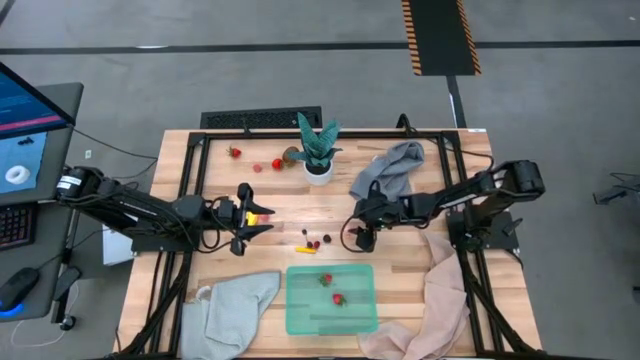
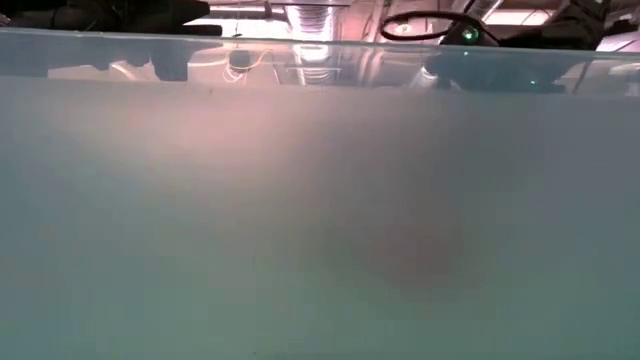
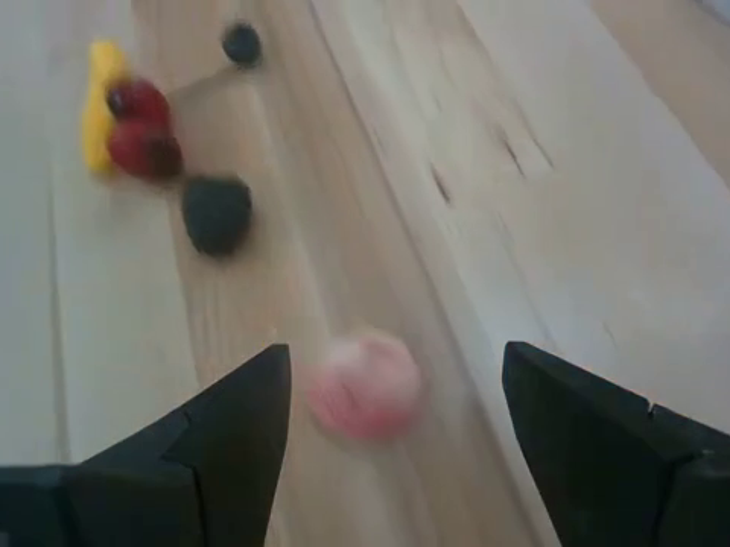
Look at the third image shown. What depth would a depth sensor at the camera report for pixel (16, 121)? Around 0.202 meters.
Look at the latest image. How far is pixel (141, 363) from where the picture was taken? Around 0.156 meters.
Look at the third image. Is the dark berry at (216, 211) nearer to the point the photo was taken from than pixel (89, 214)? Yes.
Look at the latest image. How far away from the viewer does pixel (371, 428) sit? Around 0.126 meters.
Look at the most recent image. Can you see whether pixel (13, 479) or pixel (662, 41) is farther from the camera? Pixel (662, 41).
